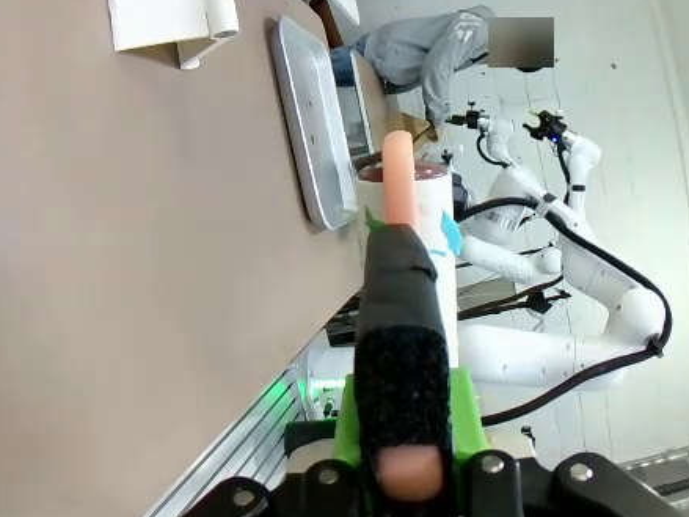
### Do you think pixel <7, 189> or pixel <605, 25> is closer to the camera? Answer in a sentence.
The closer one is pixel <7, 189>.

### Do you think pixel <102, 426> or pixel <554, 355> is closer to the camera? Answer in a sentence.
The closer one is pixel <102, 426>.

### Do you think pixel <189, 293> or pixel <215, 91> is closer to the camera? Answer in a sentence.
The closer one is pixel <189, 293>.

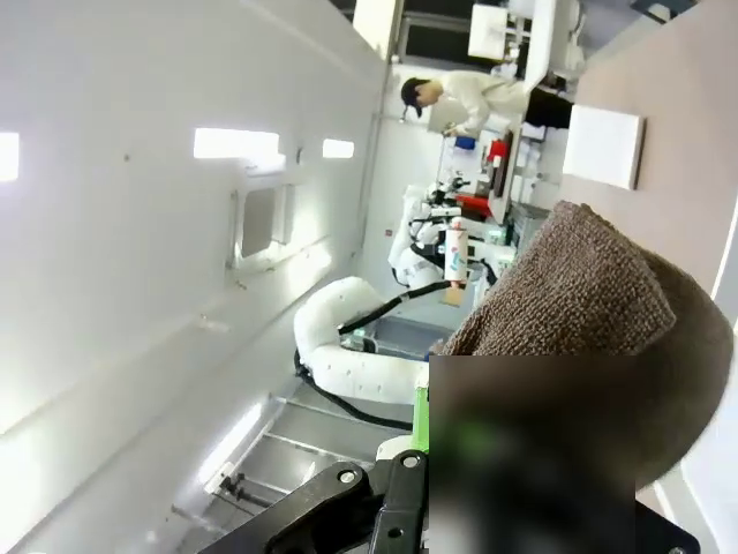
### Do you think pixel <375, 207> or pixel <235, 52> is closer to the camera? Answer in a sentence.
The closer one is pixel <235, 52>.

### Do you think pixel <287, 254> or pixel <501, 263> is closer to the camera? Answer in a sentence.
The closer one is pixel <501, 263>.

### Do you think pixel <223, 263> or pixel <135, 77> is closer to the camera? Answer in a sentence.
The closer one is pixel <135, 77>.

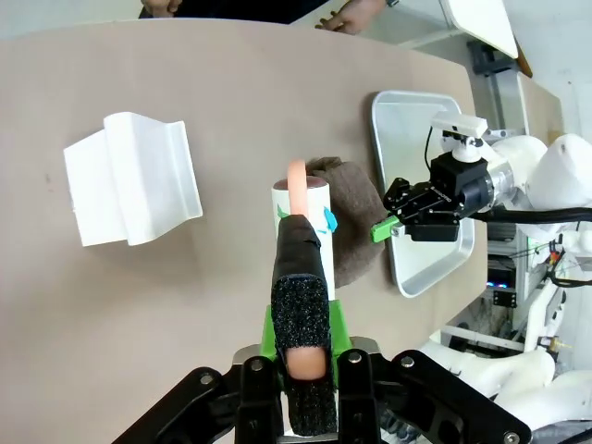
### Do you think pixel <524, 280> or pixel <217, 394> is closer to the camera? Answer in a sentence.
The closer one is pixel <217, 394>.

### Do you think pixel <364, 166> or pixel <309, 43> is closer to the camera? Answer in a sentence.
The closer one is pixel <309, 43>.

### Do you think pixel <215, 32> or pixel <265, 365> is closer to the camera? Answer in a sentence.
The closer one is pixel <265, 365>.

